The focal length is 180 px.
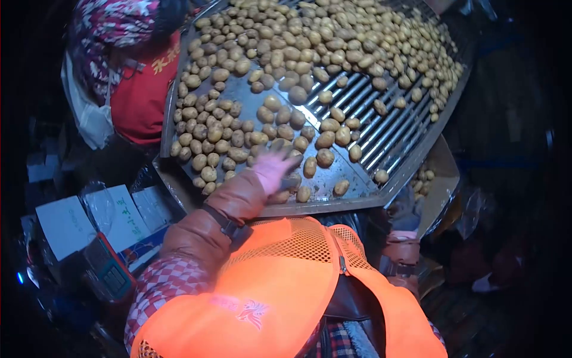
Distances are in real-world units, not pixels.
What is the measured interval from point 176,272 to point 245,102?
509 millimetres

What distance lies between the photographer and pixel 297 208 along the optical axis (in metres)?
0.51

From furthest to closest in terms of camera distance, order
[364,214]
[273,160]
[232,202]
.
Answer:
[364,214], [273,160], [232,202]

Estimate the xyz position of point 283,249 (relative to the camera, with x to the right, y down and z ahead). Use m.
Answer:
(0.005, 0.116, 0.262)

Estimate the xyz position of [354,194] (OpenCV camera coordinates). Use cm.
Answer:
(24.1, 7.1, 55.3)

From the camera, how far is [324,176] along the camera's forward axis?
550 millimetres

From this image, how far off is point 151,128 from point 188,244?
0.46 metres

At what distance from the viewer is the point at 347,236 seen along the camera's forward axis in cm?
46.8

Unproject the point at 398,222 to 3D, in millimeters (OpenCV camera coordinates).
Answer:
(321, 134, 408)

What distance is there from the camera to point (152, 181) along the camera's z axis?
1009mm

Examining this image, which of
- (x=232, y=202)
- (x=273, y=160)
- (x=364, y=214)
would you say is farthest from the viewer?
(x=364, y=214)

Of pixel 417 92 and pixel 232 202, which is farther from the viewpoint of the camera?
pixel 417 92

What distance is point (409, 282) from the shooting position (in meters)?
0.30

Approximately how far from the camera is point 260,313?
0.441ft

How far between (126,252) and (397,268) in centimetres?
92.9

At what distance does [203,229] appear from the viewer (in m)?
0.31

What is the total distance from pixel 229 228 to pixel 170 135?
40.6 cm

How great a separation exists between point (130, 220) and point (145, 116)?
53.0 centimetres

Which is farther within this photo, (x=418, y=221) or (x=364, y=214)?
(x=364, y=214)

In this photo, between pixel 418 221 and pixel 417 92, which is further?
pixel 417 92

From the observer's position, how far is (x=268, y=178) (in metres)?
0.44

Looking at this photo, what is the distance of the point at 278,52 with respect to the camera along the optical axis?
472 millimetres

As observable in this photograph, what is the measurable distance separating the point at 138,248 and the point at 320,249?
760 mm
